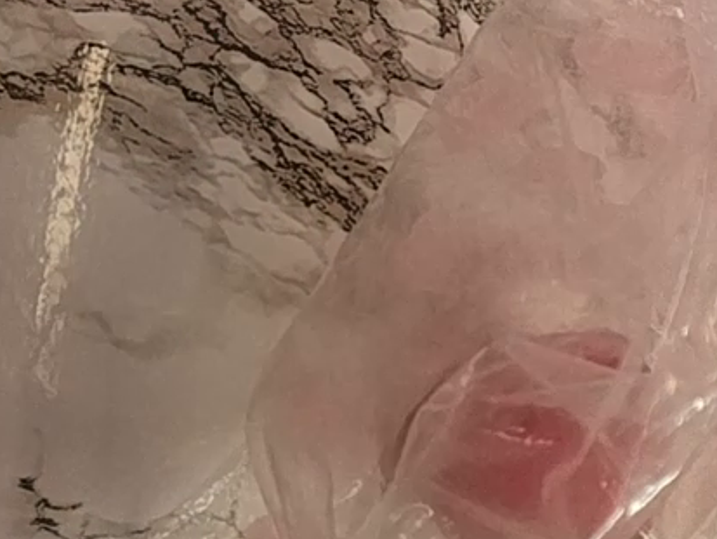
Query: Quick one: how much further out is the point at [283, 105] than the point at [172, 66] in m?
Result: The point at [283, 105] sits 0.020 m further back.
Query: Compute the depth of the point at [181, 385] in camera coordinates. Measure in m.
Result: I'd say 0.129 m.
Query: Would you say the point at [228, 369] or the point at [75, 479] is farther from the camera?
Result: That would be the point at [228, 369].
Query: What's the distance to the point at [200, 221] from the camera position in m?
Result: That's 0.132 m.
